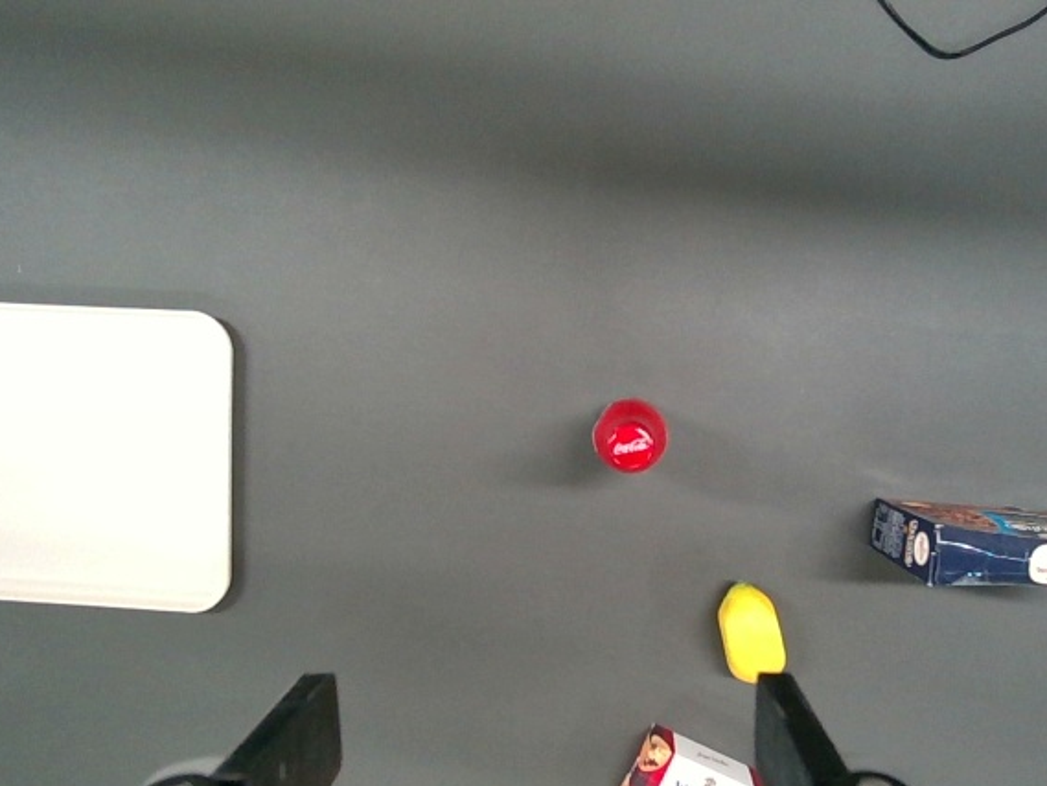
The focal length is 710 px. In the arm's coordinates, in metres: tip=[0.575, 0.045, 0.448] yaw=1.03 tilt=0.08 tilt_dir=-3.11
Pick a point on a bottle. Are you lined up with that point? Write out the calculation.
Bottle: at (632, 427)
Spot straight below the gripper: (599, 473)
Error right in the picture ≈ 0.026 m
Error up in the picture ≈ 0.044 m
Picture right, in the arm's axes = (cos(yaw), sin(yaw)) = (cos(1.03), sin(1.03)) = (0.515, 0.857)
Picture up, in the arm's axes = (-sin(yaw), cos(yaw)) = (-0.857, 0.515)
Move = error right · picture right + error up · picture up = 0.026 · (0.515, 0.857) + 0.044 · (-0.857, 0.515) = (-0.024, 0.045) m
New position = tip + move = (0.575, 0.045) + (-0.024, 0.045) = (0.551, 0.090) m
Distance to move = √((-0.024)² + 0.045²) = 0.051 m
Lined up (within 0.02 m)? 0.051 ≥ 0.02, so no
